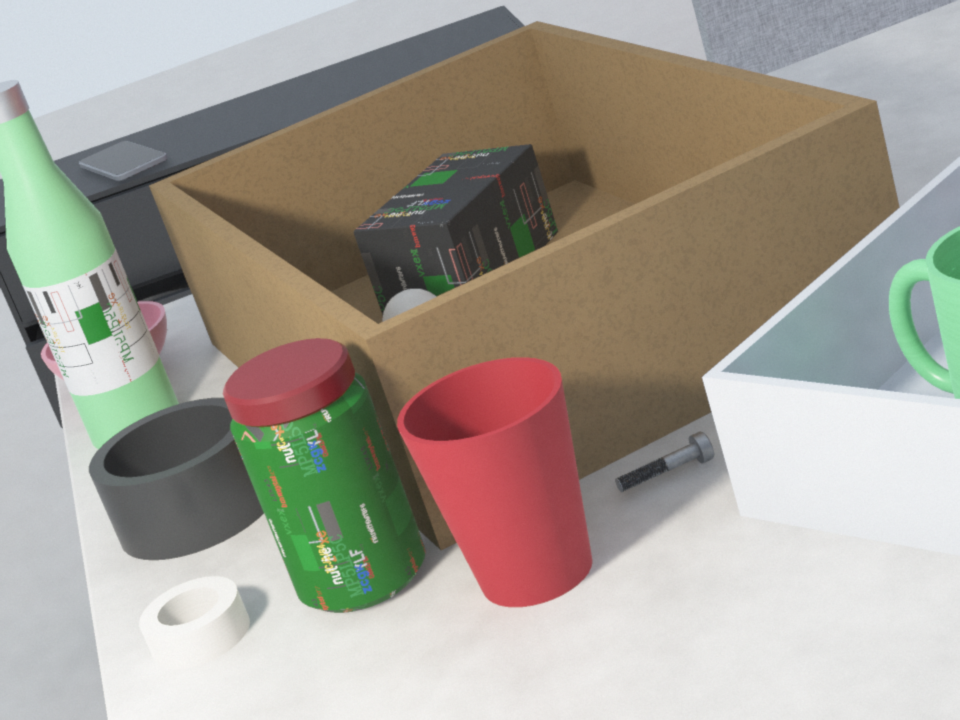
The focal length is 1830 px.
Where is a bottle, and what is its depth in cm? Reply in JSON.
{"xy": [76, 283], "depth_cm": 110.0}
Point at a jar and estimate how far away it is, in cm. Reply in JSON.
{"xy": [324, 475], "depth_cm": 84.8}
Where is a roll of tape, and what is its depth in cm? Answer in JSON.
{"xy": [182, 493], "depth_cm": 97.5}
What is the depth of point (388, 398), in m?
0.878
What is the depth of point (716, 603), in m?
0.800
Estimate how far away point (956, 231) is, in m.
0.820
